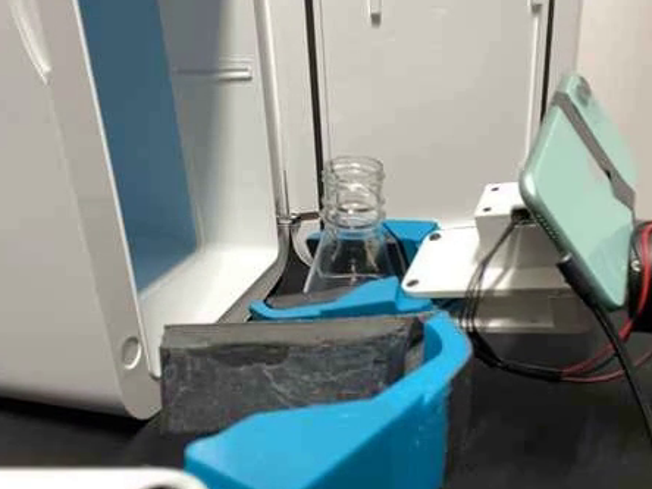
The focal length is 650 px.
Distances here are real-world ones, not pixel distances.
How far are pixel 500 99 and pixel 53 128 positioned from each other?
0.389 metres

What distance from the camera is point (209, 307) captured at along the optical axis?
1.655ft

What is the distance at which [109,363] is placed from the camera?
0.385m

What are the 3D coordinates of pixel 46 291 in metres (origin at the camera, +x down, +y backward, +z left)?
(0.027, -0.377, 0.156)

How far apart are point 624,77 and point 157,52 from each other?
44.5 centimetres

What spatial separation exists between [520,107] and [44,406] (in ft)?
1.482

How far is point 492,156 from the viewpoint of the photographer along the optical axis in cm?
60.2

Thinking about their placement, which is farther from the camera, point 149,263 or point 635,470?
point 149,263

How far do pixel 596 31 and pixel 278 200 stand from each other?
36.2cm

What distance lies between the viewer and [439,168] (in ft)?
1.961

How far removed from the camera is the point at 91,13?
1.557 ft

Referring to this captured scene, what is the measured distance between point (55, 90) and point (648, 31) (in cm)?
55.0

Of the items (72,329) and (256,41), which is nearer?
(72,329)

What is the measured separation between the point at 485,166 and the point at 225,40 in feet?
0.833

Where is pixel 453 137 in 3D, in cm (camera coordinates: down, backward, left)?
(-9.6, -59.0, -11.5)

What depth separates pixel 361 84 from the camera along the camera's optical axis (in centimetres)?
55.9

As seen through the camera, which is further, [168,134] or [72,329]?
[168,134]

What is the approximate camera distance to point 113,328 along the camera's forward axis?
14.92 inches

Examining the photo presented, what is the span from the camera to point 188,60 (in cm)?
55.2

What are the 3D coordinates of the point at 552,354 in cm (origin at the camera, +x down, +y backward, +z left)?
(7.9, -46.0, -16.2)

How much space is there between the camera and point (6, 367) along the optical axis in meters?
0.412
